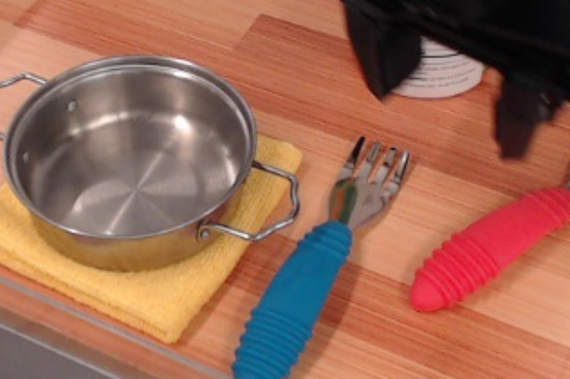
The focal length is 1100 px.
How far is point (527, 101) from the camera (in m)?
0.360
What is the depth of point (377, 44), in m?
0.397
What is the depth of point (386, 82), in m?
0.417
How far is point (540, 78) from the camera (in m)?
0.352
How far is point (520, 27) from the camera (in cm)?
34.7
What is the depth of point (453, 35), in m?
0.378
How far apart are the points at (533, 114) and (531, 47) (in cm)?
2.3
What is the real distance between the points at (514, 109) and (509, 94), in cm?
0.7
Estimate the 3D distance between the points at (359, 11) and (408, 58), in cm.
4.5
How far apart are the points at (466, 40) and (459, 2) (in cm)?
2.6
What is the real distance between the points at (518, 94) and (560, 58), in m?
0.018
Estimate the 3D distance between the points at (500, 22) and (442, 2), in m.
0.020
